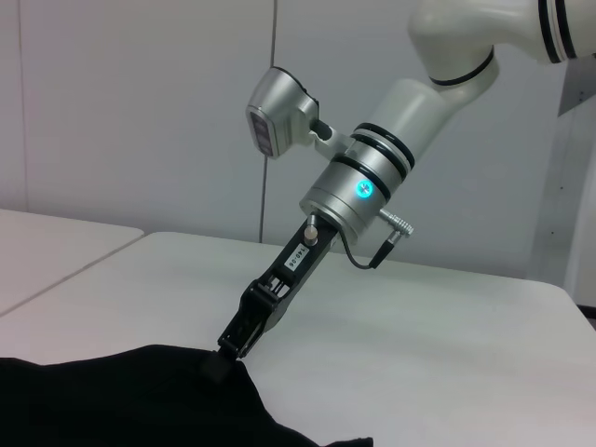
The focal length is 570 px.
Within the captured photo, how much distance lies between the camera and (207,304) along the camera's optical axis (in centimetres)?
58.9

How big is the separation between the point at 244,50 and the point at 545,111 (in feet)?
1.293

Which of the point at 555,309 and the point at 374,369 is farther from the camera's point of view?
the point at 555,309

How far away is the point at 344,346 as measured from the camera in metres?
0.519

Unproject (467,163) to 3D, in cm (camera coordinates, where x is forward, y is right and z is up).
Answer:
(74.7, 23.1, 8.3)

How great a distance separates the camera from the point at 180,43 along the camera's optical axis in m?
0.778

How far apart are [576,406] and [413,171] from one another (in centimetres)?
38.4

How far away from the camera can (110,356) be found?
45.7cm

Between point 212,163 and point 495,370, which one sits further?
point 212,163

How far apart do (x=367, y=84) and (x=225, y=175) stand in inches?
9.21

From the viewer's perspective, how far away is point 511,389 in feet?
1.535

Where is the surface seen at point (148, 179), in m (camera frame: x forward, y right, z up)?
(0.833, -0.209, 0.069)

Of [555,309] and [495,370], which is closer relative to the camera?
[495,370]

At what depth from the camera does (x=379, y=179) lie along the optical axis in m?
0.421

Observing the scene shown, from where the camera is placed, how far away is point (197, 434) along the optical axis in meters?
0.361

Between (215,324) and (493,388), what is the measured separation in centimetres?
25.2

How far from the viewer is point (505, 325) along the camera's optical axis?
59.3 centimetres

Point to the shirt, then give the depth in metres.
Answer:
(113, 401), 0.389 metres
